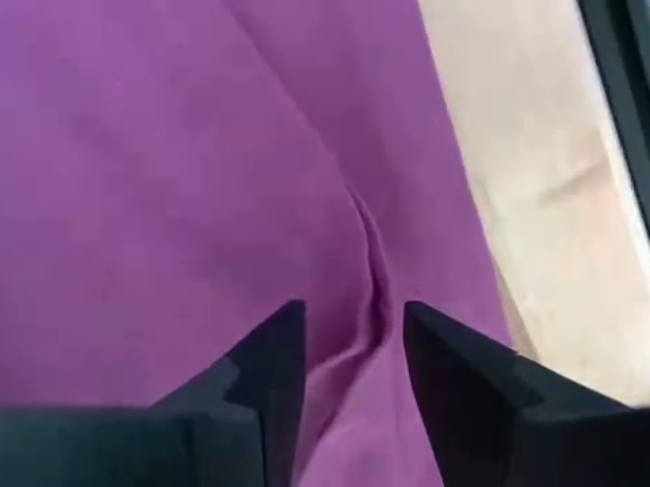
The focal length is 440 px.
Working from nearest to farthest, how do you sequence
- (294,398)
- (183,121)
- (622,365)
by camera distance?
(294,398) < (183,121) < (622,365)

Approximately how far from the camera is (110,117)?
0.110 meters

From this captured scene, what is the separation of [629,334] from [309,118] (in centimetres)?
13.8

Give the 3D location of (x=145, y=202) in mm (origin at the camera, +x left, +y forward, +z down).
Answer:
(49, 120, -11)

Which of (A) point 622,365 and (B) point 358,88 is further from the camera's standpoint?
(A) point 622,365

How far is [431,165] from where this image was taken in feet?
0.420

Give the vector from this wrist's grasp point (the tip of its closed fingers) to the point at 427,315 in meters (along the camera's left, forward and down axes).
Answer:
(-0.013, -0.014, -0.004)

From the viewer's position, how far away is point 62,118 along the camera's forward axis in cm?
10.7

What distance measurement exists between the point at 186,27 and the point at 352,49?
4.2cm

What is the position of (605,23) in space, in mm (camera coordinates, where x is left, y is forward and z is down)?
(-82, 128, -64)

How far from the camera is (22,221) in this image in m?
0.113

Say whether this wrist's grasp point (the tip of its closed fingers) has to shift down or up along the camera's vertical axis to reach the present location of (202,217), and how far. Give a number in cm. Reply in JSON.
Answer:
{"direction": "up", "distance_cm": 2.7}

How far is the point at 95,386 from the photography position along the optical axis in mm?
127

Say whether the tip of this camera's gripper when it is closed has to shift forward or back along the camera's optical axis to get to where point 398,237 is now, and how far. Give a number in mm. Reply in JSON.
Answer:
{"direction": "forward", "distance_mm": 26}

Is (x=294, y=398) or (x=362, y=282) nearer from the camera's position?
(x=294, y=398)

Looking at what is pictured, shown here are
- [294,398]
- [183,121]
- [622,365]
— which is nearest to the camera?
[294,398]

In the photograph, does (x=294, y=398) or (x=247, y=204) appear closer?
(x=294, y=398)

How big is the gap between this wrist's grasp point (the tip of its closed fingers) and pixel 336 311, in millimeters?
31

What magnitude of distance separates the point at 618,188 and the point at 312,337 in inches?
4.34

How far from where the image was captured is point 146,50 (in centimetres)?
10.5

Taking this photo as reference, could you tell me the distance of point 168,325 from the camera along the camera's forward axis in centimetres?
13.0

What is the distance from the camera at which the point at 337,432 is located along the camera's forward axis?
147mm

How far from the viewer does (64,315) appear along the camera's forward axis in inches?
4.78

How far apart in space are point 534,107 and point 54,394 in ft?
0.532

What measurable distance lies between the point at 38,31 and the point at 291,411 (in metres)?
0.099

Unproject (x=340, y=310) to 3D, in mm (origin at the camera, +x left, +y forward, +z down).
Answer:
(-5, 140, 21)

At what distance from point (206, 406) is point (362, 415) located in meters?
0.104
